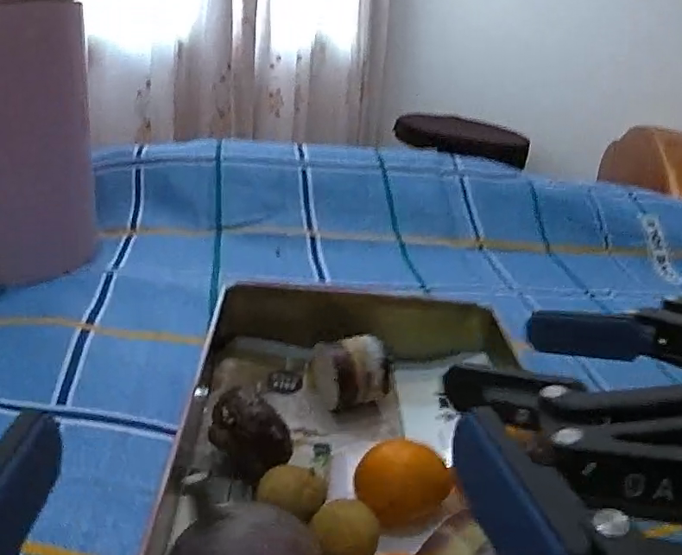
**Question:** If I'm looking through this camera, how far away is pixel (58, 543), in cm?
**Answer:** about 16.2 centimeters

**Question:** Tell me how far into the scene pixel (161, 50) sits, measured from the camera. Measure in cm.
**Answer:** about 121.1 centimeters

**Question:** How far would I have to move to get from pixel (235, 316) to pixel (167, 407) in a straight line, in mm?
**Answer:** about 63 millimeters

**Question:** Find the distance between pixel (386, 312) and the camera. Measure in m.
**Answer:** about 0.289 meters

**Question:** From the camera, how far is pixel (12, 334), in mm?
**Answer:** about 271 millimeters

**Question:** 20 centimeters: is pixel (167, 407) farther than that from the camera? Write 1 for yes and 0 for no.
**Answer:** 1

